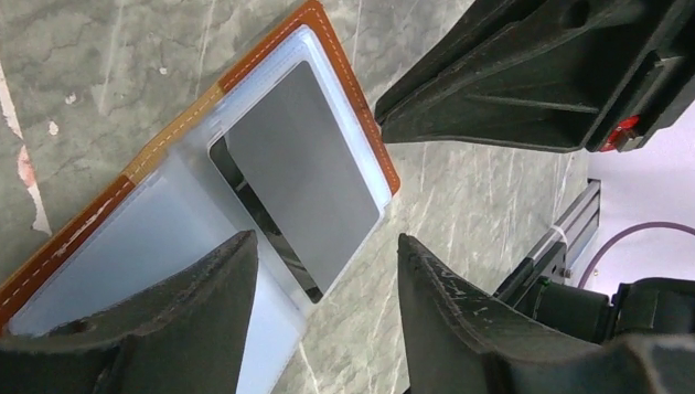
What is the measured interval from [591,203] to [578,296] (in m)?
0.25

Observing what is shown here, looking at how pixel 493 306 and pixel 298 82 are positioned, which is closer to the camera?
pixel 493 306

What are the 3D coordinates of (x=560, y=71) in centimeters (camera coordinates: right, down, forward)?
(7.6, -4.5, 16.8)

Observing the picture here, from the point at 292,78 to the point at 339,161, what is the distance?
0.136ft

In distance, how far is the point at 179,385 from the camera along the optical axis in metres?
0.08

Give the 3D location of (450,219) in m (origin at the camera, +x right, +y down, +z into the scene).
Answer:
(0.067, 0.014, 0.312)

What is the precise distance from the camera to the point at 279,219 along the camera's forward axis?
0.18 metres

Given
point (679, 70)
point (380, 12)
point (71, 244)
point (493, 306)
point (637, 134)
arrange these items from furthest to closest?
point (380, 12), point (637, 134), point (679, 70), point (71, 244), point (493, 306)

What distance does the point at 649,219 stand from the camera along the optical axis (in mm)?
635

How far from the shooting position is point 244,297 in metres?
0.12

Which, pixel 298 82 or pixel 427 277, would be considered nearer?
pixel 427 277

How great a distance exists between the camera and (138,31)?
138 millimetres

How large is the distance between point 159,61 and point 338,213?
0.09m

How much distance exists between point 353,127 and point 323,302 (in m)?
0.08

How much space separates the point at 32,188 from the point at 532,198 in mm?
407

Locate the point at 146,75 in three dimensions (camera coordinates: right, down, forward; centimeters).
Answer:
(-6.0, -3.6, 14.1)

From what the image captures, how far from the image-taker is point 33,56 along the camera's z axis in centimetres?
11.8

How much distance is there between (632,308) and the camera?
38.5cm

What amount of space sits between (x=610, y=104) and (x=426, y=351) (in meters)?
0.12

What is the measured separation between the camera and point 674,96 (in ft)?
0.53

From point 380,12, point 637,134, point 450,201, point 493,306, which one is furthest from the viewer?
point 450,201

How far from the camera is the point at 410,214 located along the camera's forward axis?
273mm

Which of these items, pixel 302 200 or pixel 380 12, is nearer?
pixel 302 200
